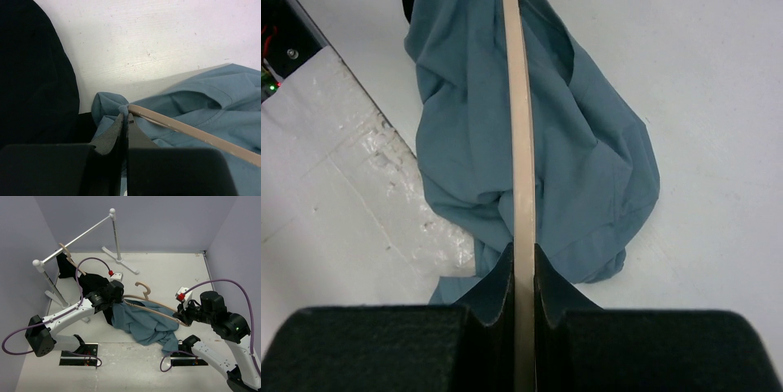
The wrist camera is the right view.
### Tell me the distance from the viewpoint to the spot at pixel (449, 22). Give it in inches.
13.9 in

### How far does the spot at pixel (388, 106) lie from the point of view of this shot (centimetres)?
44.0 cm

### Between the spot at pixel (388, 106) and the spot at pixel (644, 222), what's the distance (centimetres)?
36.9 cm

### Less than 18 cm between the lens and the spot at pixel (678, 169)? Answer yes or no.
No

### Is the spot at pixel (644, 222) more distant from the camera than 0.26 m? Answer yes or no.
Yes

